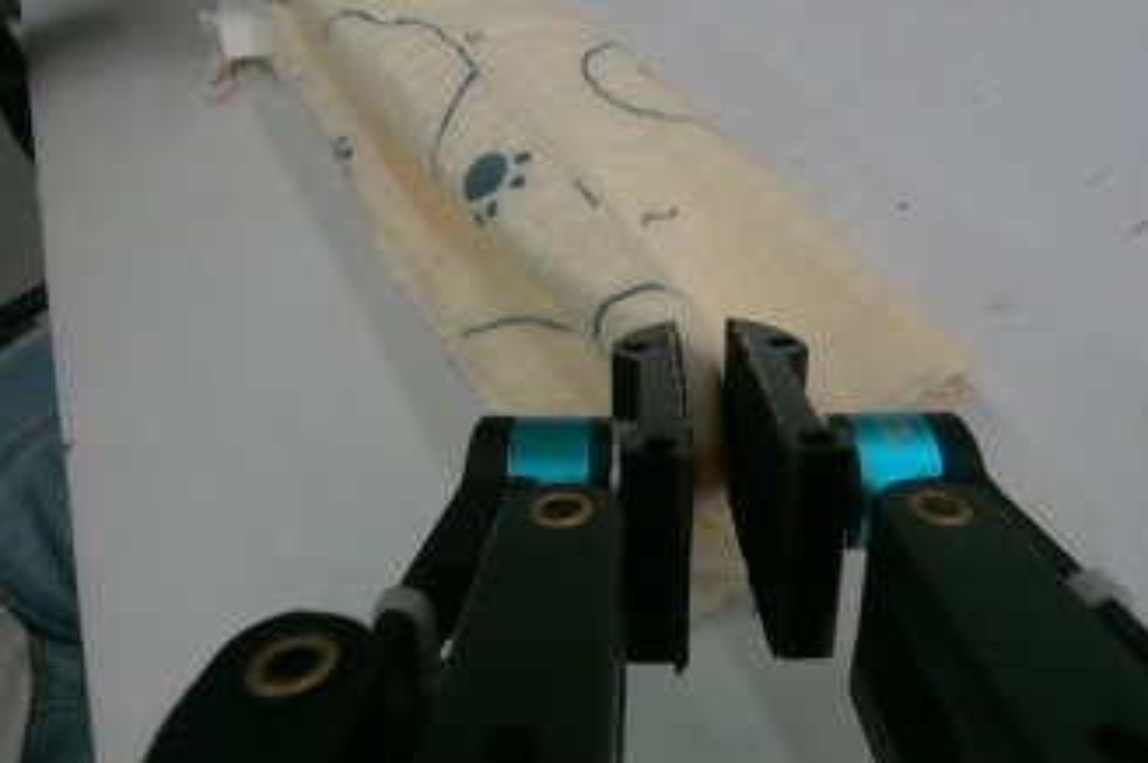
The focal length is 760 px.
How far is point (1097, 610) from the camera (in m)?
0.060
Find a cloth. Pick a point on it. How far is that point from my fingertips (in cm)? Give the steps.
Where the fingertips would meet: at (682, 404), depth: about 11.2 cm
Cloth: at (579, 218), depth: about 15.3 cm
Ahead = object depth - fingertip depth = 15.3 - 11.2 = 4.1 cm
Right of the fingertips: about -1.7 cm
Down from the fingertips: about -3.5 cm
Distance = sqrt(ahead^2 + right^2 + down^2) = sqrt(4.1^2 + (-1.7)^2 + (-3.5)^2) = 5.7 cm
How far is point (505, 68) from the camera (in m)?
0.200
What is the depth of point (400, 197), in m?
0.206
